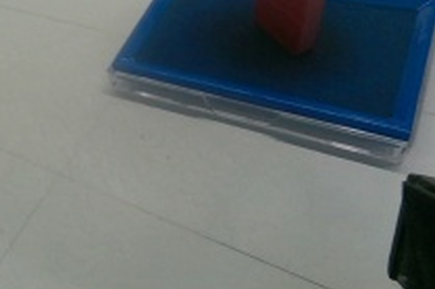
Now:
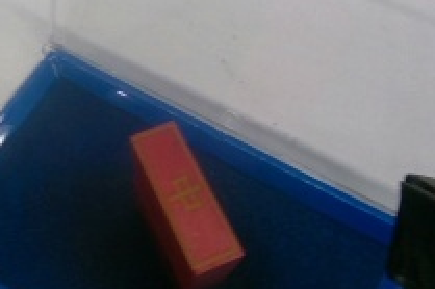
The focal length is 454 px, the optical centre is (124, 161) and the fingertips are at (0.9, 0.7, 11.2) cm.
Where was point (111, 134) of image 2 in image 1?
out of view
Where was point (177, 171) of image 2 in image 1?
out of view
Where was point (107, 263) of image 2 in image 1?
[243, 50]
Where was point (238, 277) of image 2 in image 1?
[326, 37]
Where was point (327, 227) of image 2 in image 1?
[372, 9]
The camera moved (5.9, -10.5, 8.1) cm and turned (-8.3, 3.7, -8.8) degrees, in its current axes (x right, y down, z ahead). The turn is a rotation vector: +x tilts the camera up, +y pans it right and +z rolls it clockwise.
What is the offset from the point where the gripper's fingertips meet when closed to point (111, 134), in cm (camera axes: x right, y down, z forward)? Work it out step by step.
Same point in image 1: out of view, so can't triangulate
Depth ~ 14.7 cm
Right of the camera = (x - centre x) * depth / focal length = (111 - 124) * 14.7 / 454 = -0.4 cm
Down from the camera = (y - centre y) * depth / focal length = (134 - 161) * 14.7 / 454 = -0.9 cm
Offset = (right, down, depth) - fingertips = (-0.4, -0.9, 14.7) - (0.9, 0.7, 11.2) = (-1.3, -1.6, 3.5) cm
Would closing now pinch that exact spot? no
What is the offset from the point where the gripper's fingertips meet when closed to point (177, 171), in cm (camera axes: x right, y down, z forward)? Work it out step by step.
Same point in image 1: out of view, so can't triangulate
Depth ~ 10.2 cm
Right of the camera = (x - centre x) * depth / focal length = (177 - 124) * 10.2 / 454 = 1.2 cm
Down from the camera = (y - centre y) * depth / focal length = (171 - 161) * 10.2 / 454 = 0.2 cm
Offset = (right, down, depth) - fingertips = (1.2, 0.2, 10.2) - (0.9, 0.7, 11.2) = (0.3, -0.5, -1.0) cm
Would closing now pinch that exact spot? yes
